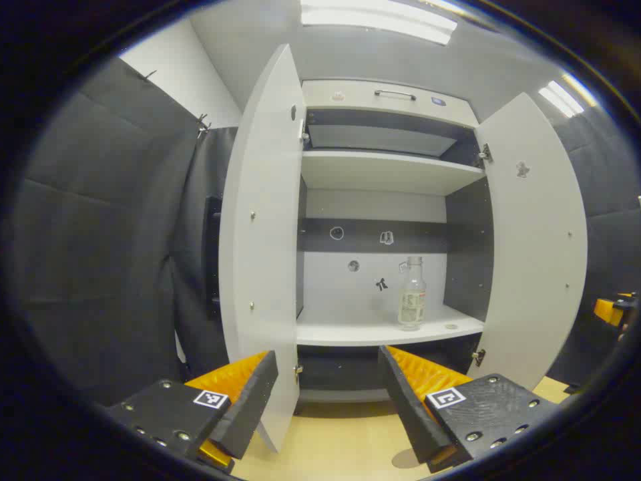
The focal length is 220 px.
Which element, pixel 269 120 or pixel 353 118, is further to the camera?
pixel 353 118

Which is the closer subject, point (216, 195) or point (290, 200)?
point (290, 200)

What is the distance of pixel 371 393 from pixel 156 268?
0.915 meters

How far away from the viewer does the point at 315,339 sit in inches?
16.33

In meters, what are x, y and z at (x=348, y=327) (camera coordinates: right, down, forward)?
(0.073, 0.255, 0.510)

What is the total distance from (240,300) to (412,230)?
2.220 ft

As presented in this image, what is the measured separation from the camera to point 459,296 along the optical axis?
565 mm

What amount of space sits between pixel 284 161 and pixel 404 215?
0.538 m

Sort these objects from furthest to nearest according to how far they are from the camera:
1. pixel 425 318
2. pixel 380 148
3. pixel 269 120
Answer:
pixel 380 148 > pixel 425 318 > pixel 269 120

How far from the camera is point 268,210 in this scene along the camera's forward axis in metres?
0.244

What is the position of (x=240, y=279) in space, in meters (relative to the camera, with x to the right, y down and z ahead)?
(-0.067, 0.037, 0.167)

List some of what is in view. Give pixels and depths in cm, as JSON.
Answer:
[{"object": "bottle", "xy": [412, 294], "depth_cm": 45.9}, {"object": "cabinet", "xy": [387, 174], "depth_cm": 54.9}]

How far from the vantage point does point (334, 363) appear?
610 mm

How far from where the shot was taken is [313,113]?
0.493 m

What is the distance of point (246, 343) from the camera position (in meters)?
0.165

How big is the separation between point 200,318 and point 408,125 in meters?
1.122

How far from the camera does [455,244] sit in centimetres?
62.8

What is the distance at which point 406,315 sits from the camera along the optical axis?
46.5cm
